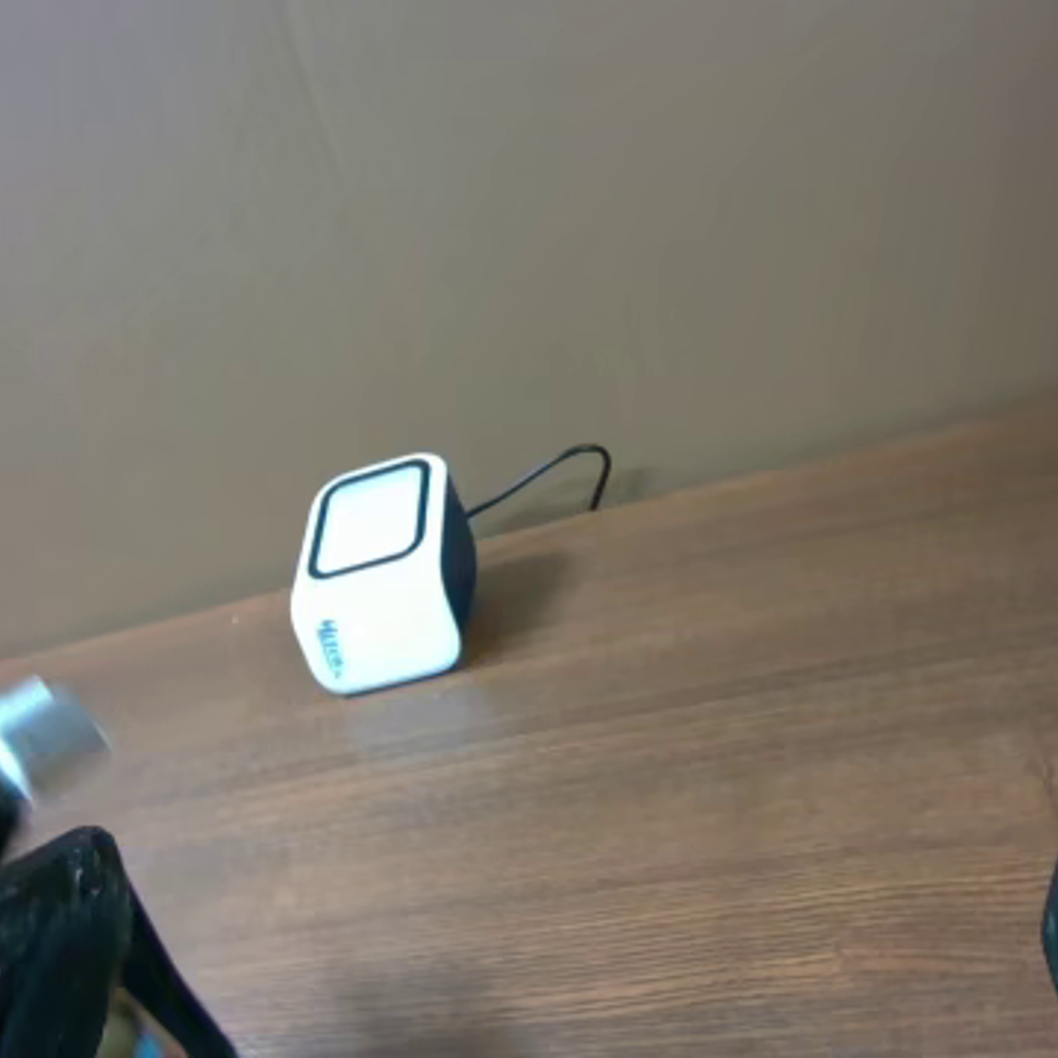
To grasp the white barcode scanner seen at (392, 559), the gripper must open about 10.4 cm.
